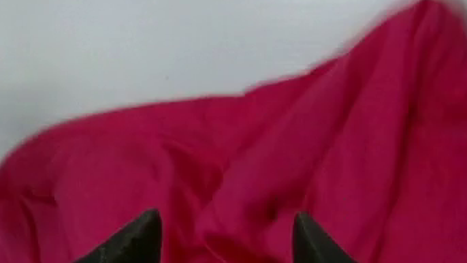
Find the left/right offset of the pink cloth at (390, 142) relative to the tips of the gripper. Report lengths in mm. Right 87 millimeters.
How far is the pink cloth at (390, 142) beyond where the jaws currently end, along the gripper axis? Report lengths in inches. Around 4.7 inches.
